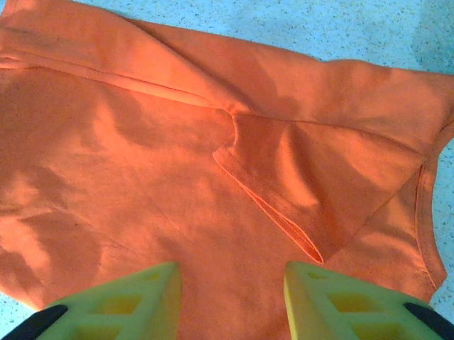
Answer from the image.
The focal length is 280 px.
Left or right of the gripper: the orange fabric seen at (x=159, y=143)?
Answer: left
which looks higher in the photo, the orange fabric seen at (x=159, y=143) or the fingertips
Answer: the orange fabric seen at (x=159, y=143)
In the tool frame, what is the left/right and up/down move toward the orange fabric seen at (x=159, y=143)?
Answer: 7.7 centimeters to the left, 3.3 centimeters down
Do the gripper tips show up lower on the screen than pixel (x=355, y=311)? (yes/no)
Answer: no
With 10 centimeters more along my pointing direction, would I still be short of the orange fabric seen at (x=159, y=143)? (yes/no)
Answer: yes
